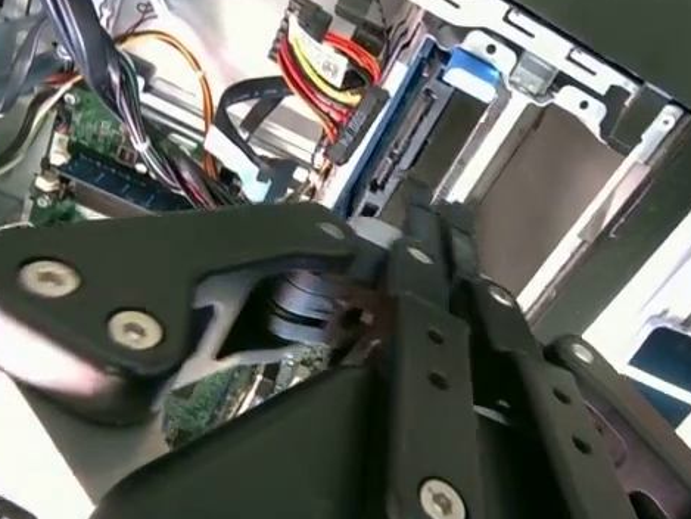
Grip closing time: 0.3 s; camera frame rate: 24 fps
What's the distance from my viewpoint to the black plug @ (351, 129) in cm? 16.5
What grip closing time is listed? 0.3 s
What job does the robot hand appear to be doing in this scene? It seems to be working on the parts inside an open computer case.
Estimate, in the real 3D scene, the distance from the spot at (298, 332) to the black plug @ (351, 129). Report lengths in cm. 7.5
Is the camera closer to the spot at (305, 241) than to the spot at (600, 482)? No
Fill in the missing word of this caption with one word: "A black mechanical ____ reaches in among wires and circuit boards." Hand
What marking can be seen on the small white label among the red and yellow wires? The label has a small dark printed code on it.
